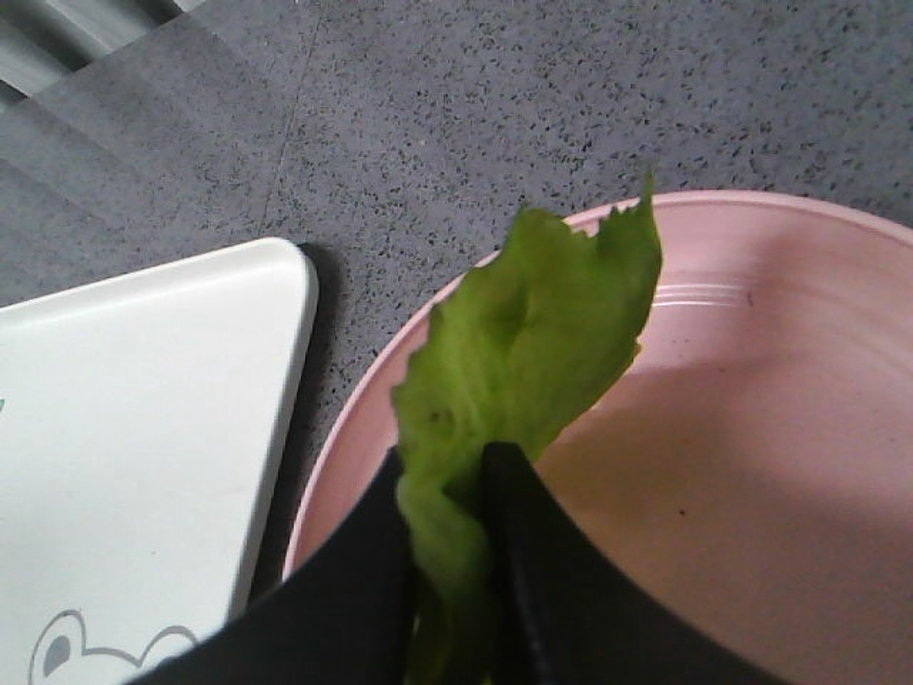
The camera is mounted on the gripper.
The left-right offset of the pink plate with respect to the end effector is 2.7 inches to the right.
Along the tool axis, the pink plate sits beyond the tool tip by 1.8 inches.
